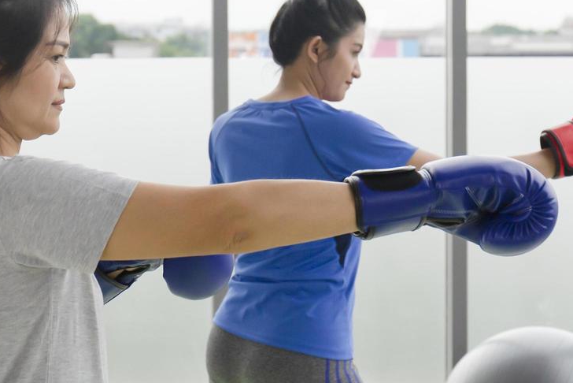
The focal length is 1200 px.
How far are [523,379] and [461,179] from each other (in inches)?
80.5

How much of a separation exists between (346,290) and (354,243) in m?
0.08

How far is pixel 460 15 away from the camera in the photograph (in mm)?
3843

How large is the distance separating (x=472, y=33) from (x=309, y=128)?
1.97 metres

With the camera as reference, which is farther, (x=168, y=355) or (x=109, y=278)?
(x=168, y=355)

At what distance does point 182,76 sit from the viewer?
3903mm

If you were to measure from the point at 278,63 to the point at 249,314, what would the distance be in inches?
19.5

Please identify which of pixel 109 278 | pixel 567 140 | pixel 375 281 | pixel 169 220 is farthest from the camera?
pixel 375 281

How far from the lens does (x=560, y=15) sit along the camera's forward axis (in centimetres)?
393

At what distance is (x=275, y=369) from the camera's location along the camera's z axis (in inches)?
78.4

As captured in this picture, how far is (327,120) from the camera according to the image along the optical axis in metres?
2.07

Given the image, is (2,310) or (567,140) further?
(567,140)

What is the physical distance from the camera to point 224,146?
2140mm

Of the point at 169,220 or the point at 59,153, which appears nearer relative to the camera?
the point at 169,220

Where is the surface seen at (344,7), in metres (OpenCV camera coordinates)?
(0.11, -0.34, 2.22)

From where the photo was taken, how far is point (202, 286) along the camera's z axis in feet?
5.27

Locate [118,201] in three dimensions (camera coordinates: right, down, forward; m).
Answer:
(-0.15, 0.01, 1.10)

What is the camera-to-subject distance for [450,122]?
12.7 ft

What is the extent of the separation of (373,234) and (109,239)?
295mm

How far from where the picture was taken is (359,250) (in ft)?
6.76

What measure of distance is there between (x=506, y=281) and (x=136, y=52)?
142 cm

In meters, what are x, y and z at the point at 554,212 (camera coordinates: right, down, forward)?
(0.36, 0.03, 1.59)

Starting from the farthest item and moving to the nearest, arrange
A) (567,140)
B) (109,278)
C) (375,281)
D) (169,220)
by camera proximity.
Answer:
(375,281) → (567,140) → (109,278) → (169,220)
